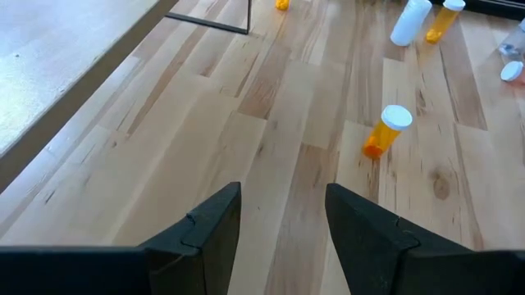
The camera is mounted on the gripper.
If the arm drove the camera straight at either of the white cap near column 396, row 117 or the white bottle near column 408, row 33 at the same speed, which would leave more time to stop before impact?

the white bottle

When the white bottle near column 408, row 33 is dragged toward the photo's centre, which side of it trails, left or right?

right

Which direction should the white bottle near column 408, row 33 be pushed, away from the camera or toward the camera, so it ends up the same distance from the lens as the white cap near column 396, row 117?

toward the camera

